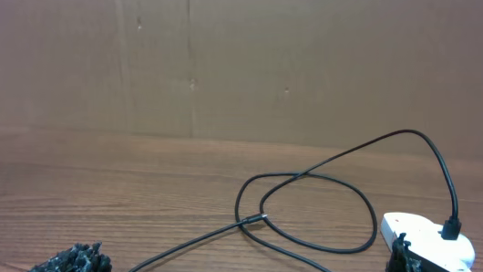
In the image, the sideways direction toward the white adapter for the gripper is right.
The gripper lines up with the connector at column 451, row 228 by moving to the right.
